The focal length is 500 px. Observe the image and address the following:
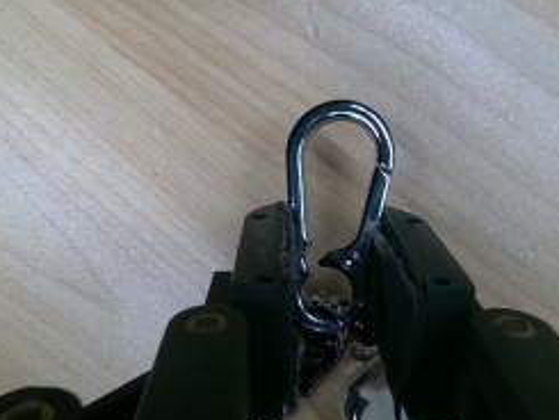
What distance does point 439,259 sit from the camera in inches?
3.07

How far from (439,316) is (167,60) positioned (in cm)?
8.4

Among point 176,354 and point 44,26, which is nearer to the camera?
point 176,354

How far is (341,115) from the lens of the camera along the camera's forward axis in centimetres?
9.0

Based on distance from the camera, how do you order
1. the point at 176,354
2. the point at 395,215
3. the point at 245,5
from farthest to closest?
the point at 245,5 → the point at 395,215 → the point at 176,354

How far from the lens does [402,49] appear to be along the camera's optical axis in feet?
0.384

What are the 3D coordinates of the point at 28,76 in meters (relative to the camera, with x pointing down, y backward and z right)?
(-0.031, -0.118, -0.059)

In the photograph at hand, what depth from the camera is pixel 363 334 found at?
0.310 ft

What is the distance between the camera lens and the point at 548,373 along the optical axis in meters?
0.060

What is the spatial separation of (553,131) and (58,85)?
11.8 cm

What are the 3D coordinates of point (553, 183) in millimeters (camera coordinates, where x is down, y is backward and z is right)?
(-6, -119, 67)

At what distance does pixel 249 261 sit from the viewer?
0.078m

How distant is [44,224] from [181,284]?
0.117 feet

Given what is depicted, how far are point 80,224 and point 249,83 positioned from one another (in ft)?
0.173

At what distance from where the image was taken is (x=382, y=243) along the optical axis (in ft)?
0.293

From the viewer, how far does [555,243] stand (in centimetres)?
12.0

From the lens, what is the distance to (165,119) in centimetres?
11.9

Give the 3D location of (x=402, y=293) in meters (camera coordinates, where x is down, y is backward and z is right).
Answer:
(0.013, -0.077, 0.019)

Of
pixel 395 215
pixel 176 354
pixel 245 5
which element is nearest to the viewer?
pixel 176 354

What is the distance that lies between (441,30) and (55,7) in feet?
0.294

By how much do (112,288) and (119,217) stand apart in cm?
1.7

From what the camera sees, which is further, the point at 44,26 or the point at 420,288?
the point at 44,26
